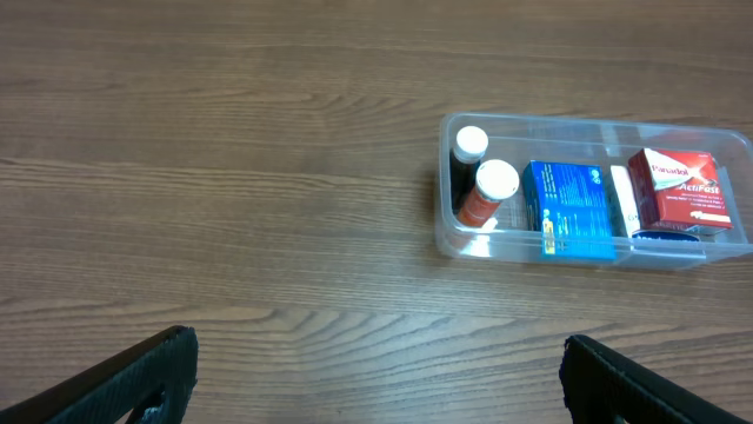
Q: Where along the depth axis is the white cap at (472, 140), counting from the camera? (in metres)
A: I'd estimate 0.349 metres.
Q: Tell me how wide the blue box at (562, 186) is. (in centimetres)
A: Something like 8.4 centimetres.
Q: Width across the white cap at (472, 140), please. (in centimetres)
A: 2.9 centimetres wide.
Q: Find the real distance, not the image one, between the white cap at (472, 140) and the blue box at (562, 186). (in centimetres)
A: My estimate is 14.7 centimetres.
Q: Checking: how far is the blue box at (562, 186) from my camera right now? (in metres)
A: I'd say 0.425 metres.
